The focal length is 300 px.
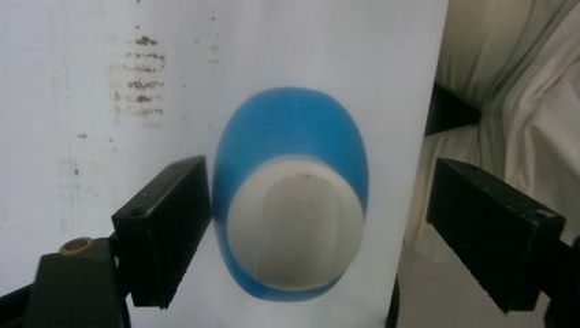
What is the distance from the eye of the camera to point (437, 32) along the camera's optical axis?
24.2cm

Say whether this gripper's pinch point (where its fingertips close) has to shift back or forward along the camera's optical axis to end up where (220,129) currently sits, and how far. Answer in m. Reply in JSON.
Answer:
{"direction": "forward", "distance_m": 0.135}

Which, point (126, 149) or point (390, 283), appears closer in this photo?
point (126, 149)

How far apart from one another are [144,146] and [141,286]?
200 mm

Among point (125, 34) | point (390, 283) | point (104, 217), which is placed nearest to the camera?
point (125, 34)

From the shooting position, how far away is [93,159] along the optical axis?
0.249m

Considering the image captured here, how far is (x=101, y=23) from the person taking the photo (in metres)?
0.230

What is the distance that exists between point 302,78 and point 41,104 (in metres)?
0.213

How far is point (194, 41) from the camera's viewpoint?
0.771ft

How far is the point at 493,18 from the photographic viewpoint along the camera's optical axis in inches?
14.20

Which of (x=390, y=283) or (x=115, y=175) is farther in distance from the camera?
(x=390, y=283)

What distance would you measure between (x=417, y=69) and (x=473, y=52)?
0.204 meters

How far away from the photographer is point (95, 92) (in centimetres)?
23.9

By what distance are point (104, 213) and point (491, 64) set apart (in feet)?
1.557

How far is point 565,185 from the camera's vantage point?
0.319 meters

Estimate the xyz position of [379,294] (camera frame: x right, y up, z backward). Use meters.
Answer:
(0.086, -0.125, -0.284)

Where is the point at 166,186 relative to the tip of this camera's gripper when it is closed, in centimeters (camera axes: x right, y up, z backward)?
(-4.3, 0.1, 3.3)

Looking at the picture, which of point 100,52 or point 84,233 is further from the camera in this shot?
point 84,233

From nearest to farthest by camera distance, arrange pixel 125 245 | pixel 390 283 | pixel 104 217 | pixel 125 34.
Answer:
1. pixel 125 245
2. pixel 125 34
3. pixel 104 217
4. pixel 390 283

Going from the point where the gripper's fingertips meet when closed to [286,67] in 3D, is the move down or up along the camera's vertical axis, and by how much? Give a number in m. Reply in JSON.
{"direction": "up", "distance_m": 0.086}

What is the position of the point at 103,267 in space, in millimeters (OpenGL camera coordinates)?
(-39, -21, -61)

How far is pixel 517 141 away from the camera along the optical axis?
34.8cm

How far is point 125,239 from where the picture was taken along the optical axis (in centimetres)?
6.9

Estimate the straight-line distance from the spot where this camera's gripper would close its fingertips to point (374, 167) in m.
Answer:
0.161

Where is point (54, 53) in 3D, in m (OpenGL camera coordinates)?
(-0.186, 0.087, -0.232)

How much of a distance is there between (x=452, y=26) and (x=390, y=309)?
35.3 centimetres

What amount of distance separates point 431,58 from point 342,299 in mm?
232
